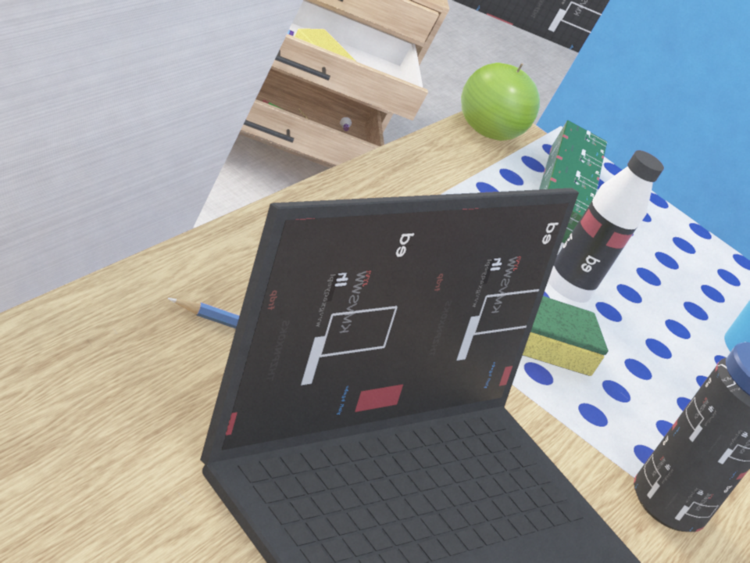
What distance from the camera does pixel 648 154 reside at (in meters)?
1.465

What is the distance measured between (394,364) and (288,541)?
17.3 centimetres

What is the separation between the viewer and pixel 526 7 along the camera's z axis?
4529mm

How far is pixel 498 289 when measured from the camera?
3.986ft

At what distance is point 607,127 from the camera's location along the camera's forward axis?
6.701 ft

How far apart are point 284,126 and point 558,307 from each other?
5.983 feet

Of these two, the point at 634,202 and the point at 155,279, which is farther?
the point at 634,202

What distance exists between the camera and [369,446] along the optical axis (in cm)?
117.2

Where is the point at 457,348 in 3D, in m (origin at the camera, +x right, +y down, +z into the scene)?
(0.061, 0.050, 1.214)

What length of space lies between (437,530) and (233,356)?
0.198 meters

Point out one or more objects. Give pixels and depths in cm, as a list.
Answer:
- bottle [605,229]: 146.8 cm
- laptop [396,387]: 118.4 cm

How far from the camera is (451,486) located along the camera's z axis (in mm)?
1180

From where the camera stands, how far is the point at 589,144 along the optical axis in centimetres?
172.0

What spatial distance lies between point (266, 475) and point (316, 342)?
0.095m

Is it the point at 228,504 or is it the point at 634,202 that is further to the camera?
the point at 634,202

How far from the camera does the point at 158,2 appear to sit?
5.305ft

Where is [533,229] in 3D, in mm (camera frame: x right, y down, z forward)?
(117, -38, 1210)

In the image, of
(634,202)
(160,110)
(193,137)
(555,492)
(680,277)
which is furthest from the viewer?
(193,137)
